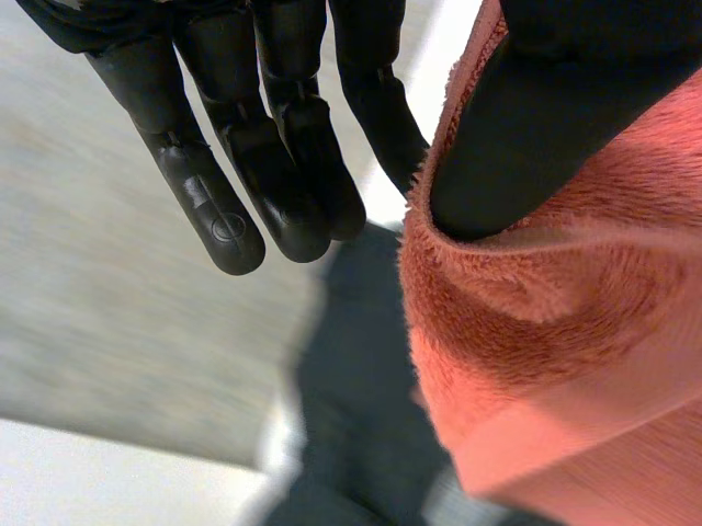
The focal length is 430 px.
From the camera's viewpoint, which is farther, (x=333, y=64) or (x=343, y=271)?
(x=333, y=64)

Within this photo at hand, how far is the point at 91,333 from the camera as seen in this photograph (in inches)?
20.86

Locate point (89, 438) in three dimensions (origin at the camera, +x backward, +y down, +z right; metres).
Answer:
(-0.526, 0.213, -0.324)

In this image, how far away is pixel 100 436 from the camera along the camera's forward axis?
544mm

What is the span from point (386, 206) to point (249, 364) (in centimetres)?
29.1

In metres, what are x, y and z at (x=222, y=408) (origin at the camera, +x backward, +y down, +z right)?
(-0.599, 0.198, -0.181)

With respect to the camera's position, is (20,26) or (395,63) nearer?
(20,26)

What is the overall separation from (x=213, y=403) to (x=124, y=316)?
16.8cm

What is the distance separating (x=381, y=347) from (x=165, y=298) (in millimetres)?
319

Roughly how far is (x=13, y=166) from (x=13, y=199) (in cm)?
3.8

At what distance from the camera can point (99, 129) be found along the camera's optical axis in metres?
0.510

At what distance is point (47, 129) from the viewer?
19.36 inches

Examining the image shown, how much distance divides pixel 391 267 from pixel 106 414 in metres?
0.417

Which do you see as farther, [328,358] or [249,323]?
[249,323]

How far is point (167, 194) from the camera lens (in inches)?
21.43

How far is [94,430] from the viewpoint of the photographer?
542 mm

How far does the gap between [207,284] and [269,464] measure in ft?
0.871

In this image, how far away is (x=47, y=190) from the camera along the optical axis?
0.498 m

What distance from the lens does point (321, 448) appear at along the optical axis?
0.350 meters

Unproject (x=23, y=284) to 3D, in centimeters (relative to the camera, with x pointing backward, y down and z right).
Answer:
(-49.9, 2.1, -38.4)

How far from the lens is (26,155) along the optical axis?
48.7 cm
